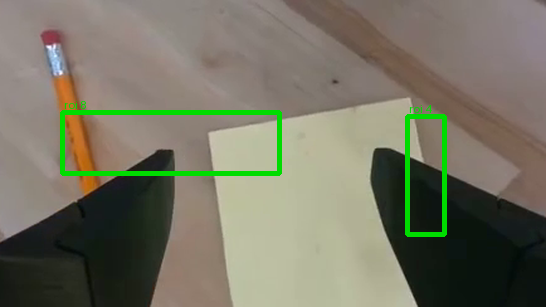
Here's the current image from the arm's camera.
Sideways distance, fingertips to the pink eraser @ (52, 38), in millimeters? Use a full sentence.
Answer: The arm's lateral step to align the jaws with the pink eraser @ (52, 38) is 96 millimeters left.
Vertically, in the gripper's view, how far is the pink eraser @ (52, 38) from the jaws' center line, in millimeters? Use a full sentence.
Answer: To line the gripper up with the pink eraser @ (52, 38) in its own frame, it must move 18 millimeters up.
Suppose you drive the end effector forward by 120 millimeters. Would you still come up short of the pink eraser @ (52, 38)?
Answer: no
